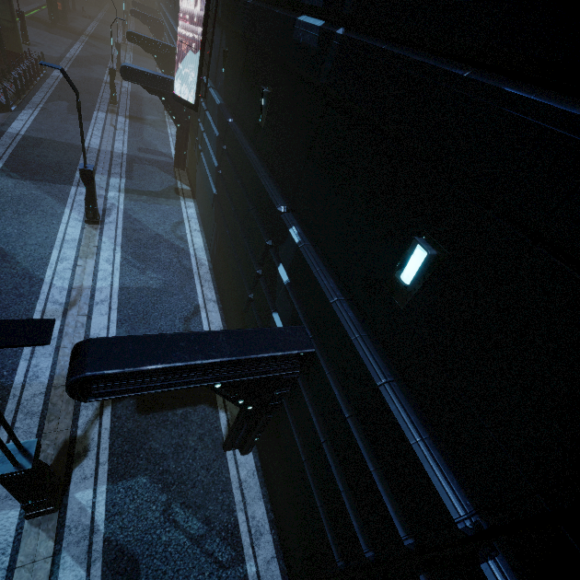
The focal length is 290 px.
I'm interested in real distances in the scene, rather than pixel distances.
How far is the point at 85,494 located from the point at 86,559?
117 centimetres

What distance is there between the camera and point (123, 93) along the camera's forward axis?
88.5 ft

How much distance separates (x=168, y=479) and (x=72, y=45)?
46.2 metres

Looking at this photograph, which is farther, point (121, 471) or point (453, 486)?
point (121, 471)

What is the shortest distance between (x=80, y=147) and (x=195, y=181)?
708 centimetres

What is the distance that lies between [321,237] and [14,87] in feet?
86.7

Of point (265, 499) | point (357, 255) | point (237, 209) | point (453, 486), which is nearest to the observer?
point (453, 486)

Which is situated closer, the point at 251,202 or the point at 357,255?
the point at 357,255

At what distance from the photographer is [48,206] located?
12.9 m

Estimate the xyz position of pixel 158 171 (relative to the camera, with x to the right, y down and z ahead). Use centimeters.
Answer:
(-819, -737, 1842)

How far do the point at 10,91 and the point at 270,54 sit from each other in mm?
21608

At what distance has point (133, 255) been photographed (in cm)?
1240

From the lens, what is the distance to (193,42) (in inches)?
562

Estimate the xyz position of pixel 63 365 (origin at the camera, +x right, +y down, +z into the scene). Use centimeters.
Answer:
(-642, 214, 833)

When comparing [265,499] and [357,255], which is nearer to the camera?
[357,255]

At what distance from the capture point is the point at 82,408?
775 cm

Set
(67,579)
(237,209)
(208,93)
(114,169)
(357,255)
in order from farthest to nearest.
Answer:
(114,169) → (208,93) → (237,209) → (67,579) → (357,255)

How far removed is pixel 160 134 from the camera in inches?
897

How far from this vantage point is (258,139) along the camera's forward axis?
8364 millimetres

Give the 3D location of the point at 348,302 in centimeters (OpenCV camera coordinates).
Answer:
(96, 21, 486)

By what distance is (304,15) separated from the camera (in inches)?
239

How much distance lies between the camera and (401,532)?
354 centimetres

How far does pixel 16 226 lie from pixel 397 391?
583 inches
